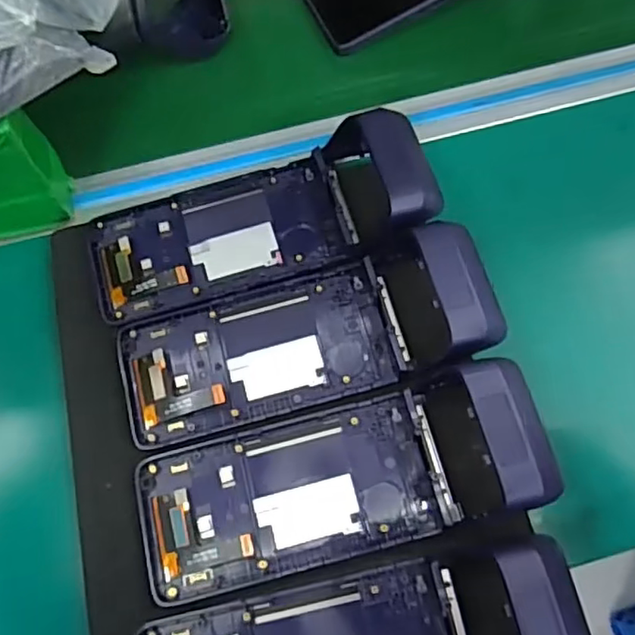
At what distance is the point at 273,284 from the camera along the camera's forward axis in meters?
0.385

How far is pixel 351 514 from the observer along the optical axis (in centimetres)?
33.6

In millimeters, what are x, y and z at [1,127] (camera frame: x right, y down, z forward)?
(-171, -103, 327)

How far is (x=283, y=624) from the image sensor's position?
0.321m

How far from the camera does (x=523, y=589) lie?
0.281m

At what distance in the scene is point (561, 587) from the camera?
0.286 meters

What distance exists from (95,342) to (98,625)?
6.32 inches

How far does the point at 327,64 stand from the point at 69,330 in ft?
0.948

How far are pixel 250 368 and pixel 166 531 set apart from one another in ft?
0.340

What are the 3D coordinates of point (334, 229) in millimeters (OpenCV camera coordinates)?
(11, -58, 396)

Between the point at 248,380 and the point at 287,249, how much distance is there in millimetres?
89

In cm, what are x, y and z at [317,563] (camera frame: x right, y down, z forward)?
(0.0, 13.4, 32.7)

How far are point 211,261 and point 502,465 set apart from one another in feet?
0.710

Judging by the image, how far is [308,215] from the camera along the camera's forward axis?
0.400 metres

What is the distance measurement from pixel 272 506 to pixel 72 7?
297 millimetres

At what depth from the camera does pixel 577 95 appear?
0.452 metres

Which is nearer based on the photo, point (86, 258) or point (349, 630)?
point (349, 630)

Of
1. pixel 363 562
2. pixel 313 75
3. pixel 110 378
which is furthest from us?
pixel 313 75

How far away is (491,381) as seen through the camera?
1.031ft

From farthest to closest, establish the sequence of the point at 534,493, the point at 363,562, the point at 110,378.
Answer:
the point at 110,378 → the point at 363,562 → the point at 534,493

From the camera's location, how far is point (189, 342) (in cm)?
37.1

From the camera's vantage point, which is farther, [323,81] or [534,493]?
[323,81]

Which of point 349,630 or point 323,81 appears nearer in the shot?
point 349,630
